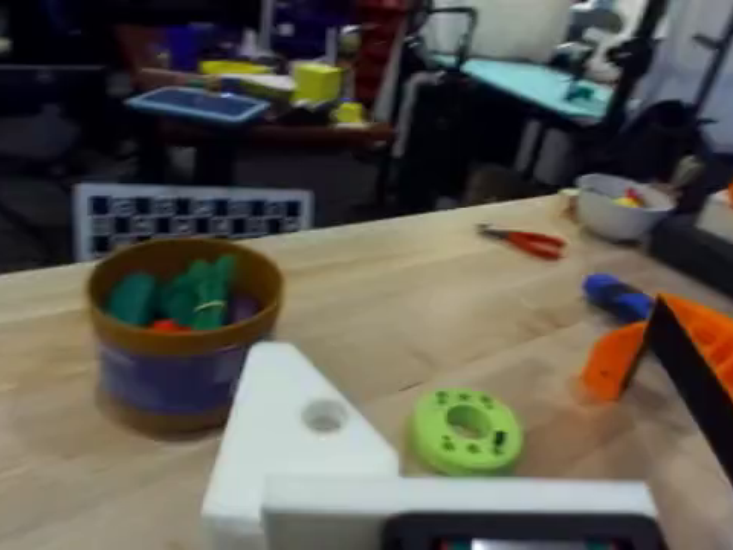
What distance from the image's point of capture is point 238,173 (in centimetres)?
356.0

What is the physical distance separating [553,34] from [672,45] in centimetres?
109.3

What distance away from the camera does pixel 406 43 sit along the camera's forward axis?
2.758 m

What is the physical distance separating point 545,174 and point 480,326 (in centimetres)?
305.1

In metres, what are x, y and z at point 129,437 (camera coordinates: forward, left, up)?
(0.410, 0.171, -0.118)

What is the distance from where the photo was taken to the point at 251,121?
60.09 inches

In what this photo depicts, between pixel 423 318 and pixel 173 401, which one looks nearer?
pixel 173 401

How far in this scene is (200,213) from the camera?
165.5 cm

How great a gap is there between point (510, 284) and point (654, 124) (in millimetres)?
1123

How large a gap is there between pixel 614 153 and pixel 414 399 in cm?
142.7

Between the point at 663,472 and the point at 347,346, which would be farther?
the point at 347,346

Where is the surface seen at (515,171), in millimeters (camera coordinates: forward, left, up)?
(2697, -731, 505)

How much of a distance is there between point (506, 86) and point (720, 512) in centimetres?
209.4

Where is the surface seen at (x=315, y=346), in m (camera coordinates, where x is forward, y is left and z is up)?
(0.534, 0.048, -0.068)

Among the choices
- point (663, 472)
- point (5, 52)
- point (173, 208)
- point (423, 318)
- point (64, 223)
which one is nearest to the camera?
point (663, 472)

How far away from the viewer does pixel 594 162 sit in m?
1.704

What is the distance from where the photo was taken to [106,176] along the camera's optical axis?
332.3 cm

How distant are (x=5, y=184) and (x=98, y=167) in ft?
1.743

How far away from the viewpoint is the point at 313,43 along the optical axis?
2735mm

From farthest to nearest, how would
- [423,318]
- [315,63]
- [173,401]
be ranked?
[315,63] > [423,318] > [173,401]

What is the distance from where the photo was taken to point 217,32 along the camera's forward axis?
7.318ft

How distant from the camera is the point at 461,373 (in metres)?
0.527

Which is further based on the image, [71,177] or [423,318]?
[71,177]
